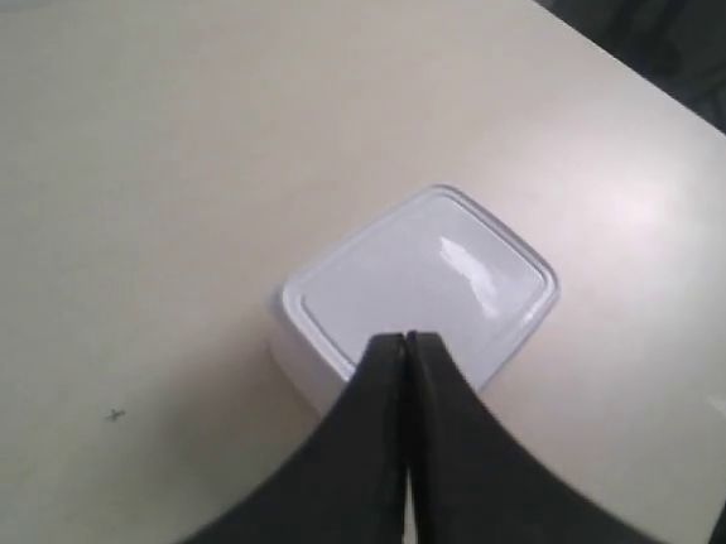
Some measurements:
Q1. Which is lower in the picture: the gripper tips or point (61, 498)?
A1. point (61, 498)

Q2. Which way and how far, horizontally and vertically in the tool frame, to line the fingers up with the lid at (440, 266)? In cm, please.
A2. 2.6 cm to the right / 11.1 cm down

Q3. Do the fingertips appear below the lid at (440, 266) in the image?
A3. yes

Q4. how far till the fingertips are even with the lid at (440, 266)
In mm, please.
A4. 282 mm

